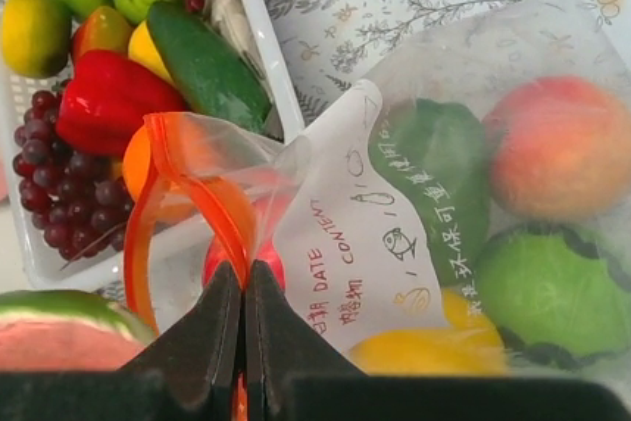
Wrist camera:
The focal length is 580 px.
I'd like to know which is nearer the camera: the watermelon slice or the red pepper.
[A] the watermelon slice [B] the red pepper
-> [A]
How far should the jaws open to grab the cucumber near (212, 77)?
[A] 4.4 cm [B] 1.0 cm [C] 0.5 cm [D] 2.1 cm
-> [A]
